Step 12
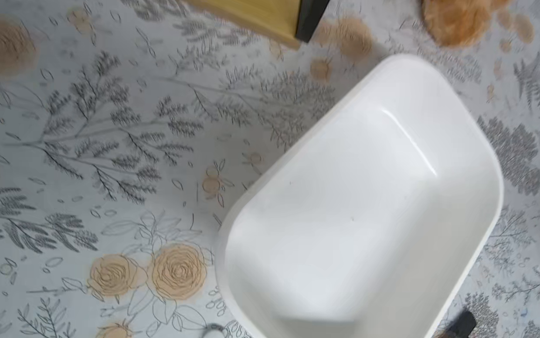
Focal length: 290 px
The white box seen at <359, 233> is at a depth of 27 cm.
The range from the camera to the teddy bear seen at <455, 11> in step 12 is 30 cm.
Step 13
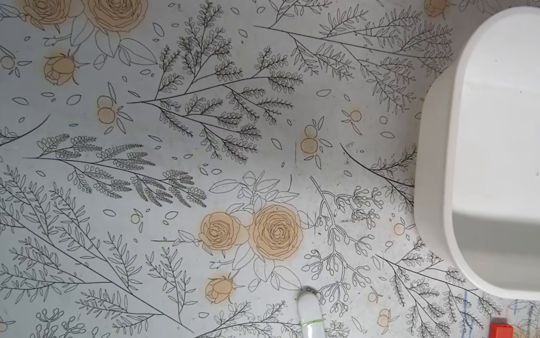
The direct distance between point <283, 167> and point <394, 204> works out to 9 cm.
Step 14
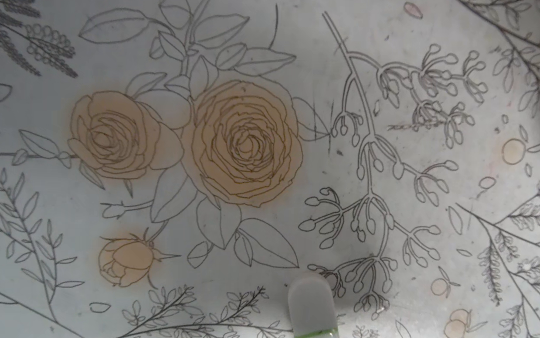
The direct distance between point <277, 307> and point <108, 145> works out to 8 cm.
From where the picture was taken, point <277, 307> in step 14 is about 11 cm away.
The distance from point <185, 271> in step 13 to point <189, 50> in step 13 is 15 cm.
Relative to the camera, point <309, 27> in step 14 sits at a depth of 10 cm.
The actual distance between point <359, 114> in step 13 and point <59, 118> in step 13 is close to 21 cm.
